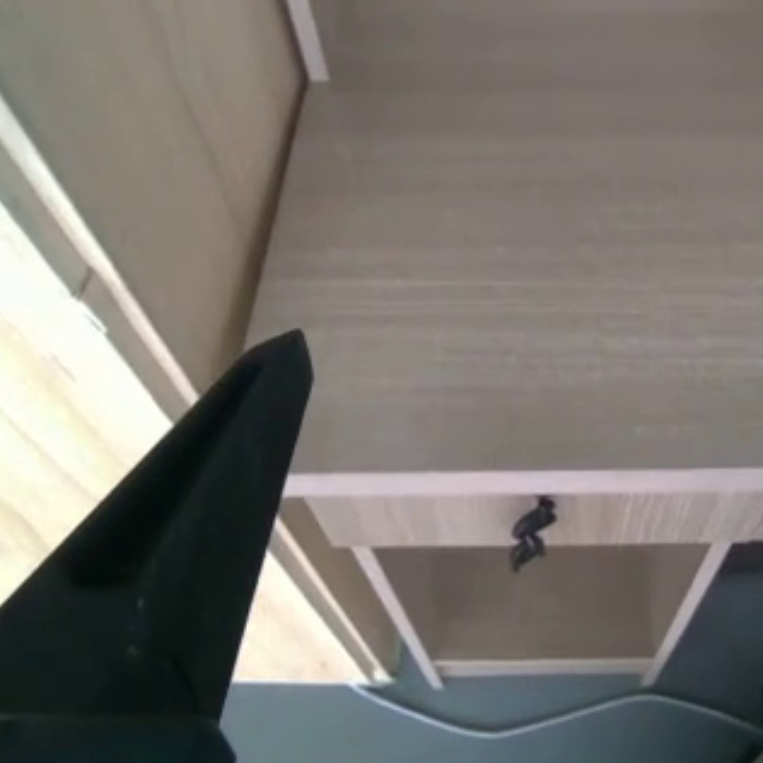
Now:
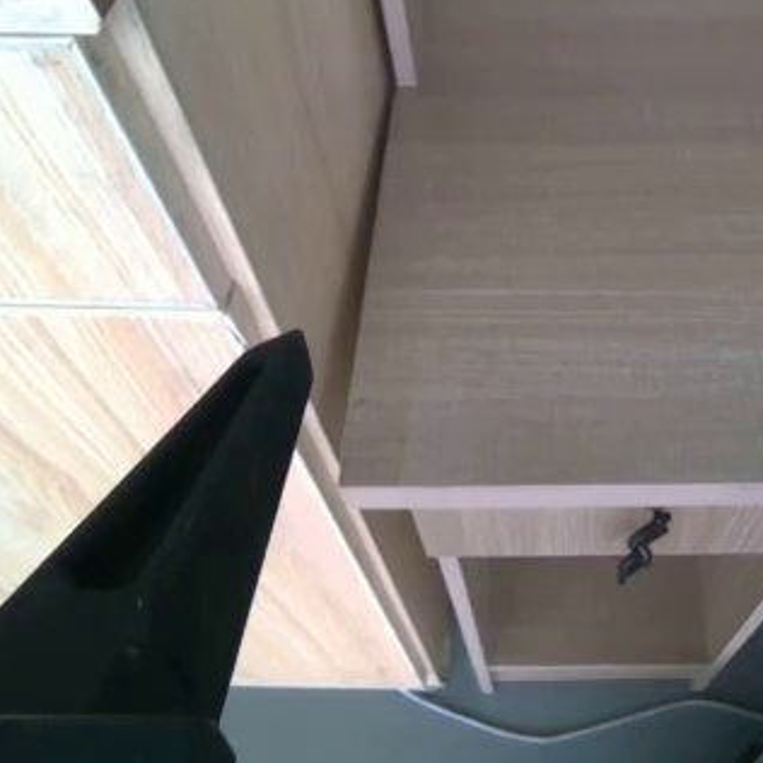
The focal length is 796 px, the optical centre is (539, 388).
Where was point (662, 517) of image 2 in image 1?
[547, 505]
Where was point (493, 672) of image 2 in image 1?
[440, 667]
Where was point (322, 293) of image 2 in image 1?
[212, 284]
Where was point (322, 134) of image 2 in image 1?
[208, 126]
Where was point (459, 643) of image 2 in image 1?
[400, 637]
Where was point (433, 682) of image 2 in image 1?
[381, 677]
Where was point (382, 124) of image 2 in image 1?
[293, 118]
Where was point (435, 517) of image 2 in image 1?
[330, 506]
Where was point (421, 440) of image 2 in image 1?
[303, 429]
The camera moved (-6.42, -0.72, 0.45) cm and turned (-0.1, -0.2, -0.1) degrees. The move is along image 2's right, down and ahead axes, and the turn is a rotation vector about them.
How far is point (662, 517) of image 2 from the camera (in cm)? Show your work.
Match in image 1: (547, 505)
Lens distortion: small
Without the rotation = (547, 505) rotated by (0.1, 0.2, 0.1) degrees = (550, 504)
Shift in x = 550 − 662 = -112 px
Pixels from centre = 550 − 539 = 11 px
Depth = (focal length × move right − pixels from centre × move ahead) / shift = (796 × (-6.42) − 11 × 0.45) / (-112) = (-5110.32 − 4.95) / (-112) = -5115.27 / (-112) = 45.7 cm
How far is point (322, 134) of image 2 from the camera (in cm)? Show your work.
Match in image 1: (208, 126)
Lens distortion: small
Without the rotation = (208, 126) rotated by (0.1, 0.2, 0.1) degrees = (212, 124)
Shift in x = 212 − 322 = -110 px
Pixels from centre = 212 − 539 = -327 px
Depth = (focal length × move right − pixels from centre × move ahead) / shift = (796 × (-6.42) − (-327) × 0.45) / (-110) = (-5110.32 − (-147.15)) / (-110) = -4963.17 / (-110) = 45.1 cm
